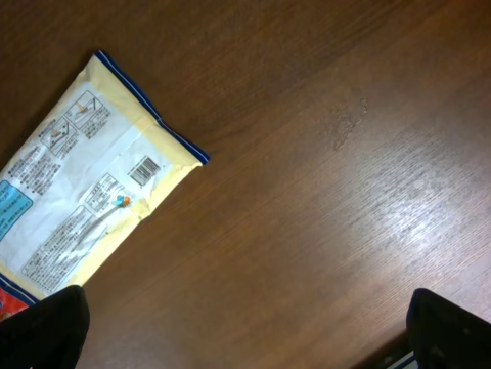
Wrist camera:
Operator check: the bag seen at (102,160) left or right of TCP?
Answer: left
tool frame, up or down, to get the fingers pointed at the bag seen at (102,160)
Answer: down
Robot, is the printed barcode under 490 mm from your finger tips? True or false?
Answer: true
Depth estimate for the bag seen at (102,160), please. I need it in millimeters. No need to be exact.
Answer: 298
